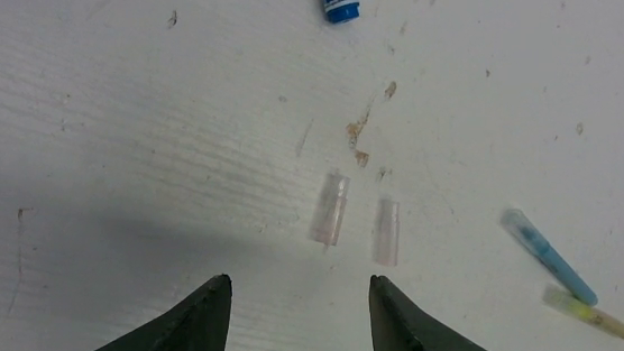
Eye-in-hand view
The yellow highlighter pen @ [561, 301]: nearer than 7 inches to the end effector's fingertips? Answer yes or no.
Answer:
no
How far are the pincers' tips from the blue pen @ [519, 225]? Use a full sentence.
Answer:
The gap from the gripper tips to the blue pen @ [519, 225] is around 0.184 metres.
